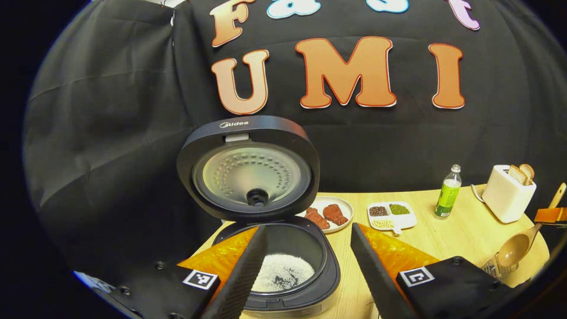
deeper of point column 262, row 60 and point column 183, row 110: point column 183, row 110
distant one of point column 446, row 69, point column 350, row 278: point column 446, row 69
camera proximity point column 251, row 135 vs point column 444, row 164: point column 251, row 135
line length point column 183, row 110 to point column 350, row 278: 111 centimetres
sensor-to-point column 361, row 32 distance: 51 centimetres
